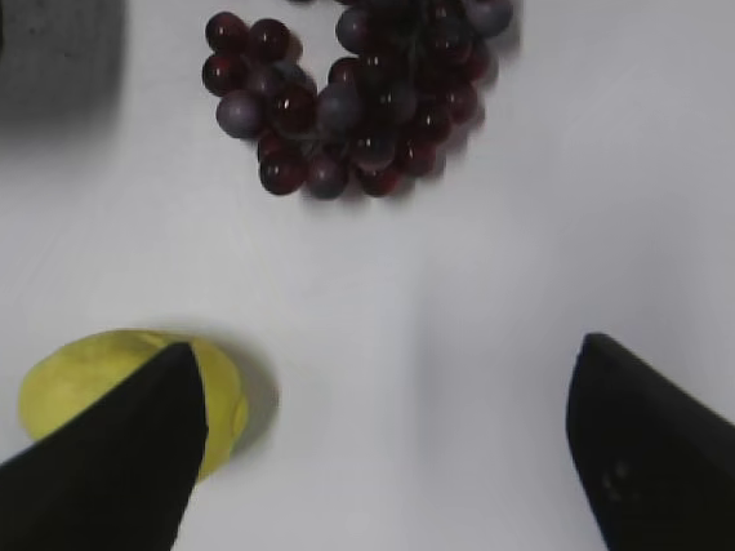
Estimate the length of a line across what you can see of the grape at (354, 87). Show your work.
Real size ~ 11.7 cm
Edge pixels: (205, 87), (479, 87)
Size in the image = 479 - 205 = 274 px
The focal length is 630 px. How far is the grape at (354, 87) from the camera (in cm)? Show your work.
Distance from the camera = focal length * real size / size in the image = 630 * 11.7 / 274 = 26.9 cm
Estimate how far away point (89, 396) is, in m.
0.231
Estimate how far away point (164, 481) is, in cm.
10.2
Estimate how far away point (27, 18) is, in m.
0.293
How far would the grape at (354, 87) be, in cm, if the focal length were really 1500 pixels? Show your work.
Distance from the camera = focal length * real size / size in the image = 1500 * 11.7 / 274 = 64.1 cm
